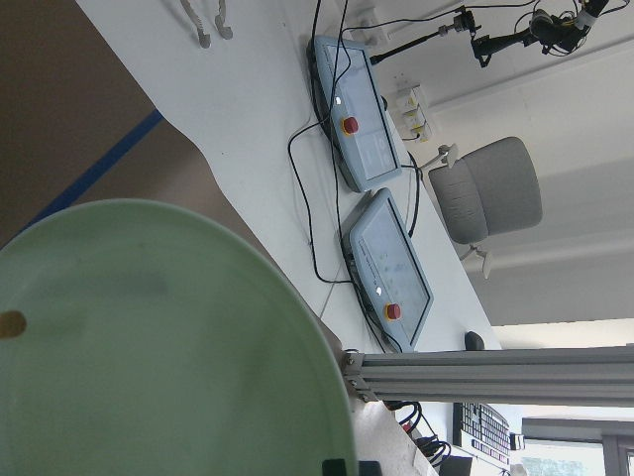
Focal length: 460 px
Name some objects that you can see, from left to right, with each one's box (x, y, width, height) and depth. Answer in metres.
gray control panel: [315, 36, 85, 155], 0.911 m
gray control panel: [344, 188, 89, 164], 0.917 m
gray office chair: [429, 137, 113, 141], 2.051 m
black keyboard: [453, 403, 57, 67], 1.217 m

